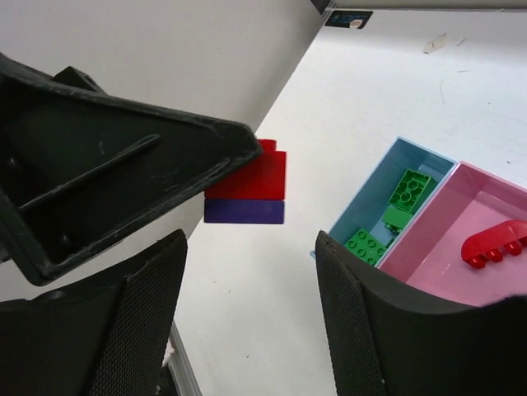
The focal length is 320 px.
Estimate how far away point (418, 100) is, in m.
0.434
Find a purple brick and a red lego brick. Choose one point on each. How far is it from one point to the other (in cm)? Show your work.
Purple brick: at (220, 210), depth ~ 12.5 cm
Red lego brick: at (506, 237), depth ~ 28.4 cm
Offset in the image plane ~ 23.4 cm
Depth offset = 28.4 - 12.5 = 15.9 cm
Total distance = sqrt(offset in the image plane**2 + depth offset**2) = sqrt(23.4**2 + 15.9**2) = 28.3 cm
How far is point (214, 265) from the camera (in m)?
0.633
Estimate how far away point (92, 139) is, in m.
0.112
